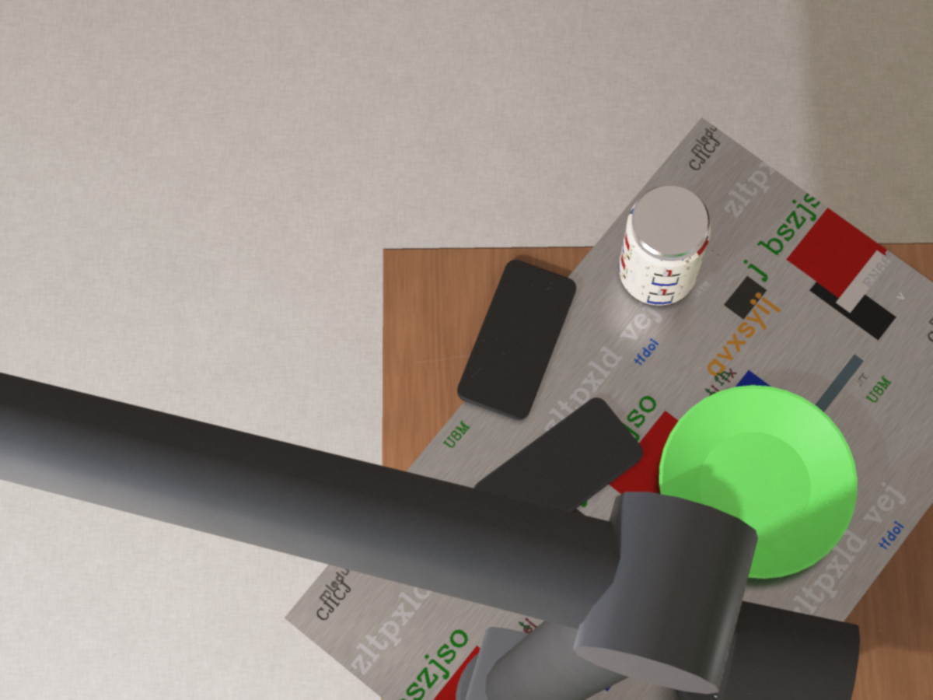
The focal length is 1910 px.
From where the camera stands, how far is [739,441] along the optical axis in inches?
71.76

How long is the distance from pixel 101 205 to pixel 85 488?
1.591 metres

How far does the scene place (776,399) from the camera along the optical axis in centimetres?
181.7

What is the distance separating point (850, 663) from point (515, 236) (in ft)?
4.566

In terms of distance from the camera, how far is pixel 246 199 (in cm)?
267.3

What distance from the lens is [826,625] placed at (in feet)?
4.429

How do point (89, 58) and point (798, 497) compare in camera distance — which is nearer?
point (798, 497)

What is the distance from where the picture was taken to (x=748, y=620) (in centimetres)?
134.3

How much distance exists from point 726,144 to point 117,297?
103.8 cm

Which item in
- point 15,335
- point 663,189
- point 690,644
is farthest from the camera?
point 15,335

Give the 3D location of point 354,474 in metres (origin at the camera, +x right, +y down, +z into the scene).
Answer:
(-0.064, 0.072, 1.099)

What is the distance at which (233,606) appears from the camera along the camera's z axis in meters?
2.503

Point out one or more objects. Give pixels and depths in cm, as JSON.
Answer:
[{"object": "plate", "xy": [766, 472], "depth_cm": 181.3}, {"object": "jar", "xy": [664, 244], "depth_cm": 174.3}]

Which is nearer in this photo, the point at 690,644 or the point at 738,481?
the point at 690,644

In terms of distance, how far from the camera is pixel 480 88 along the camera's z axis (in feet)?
8.928

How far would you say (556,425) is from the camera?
1825mm

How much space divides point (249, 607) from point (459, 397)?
777 mm

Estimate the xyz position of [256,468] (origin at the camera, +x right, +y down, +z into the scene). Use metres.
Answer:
(-0.121, 0.068, 1.104)
